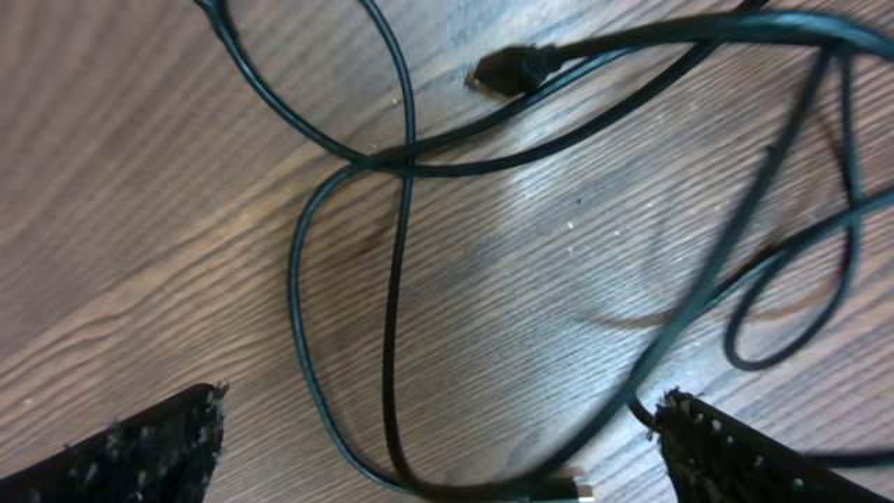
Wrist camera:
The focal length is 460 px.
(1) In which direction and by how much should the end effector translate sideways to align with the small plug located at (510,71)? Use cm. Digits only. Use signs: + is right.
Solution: 2.4
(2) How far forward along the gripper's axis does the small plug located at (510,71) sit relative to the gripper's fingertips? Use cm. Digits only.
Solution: 11.6
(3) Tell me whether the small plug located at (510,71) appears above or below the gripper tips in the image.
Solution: above
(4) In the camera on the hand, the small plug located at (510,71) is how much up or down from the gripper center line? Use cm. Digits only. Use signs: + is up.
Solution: 5.8
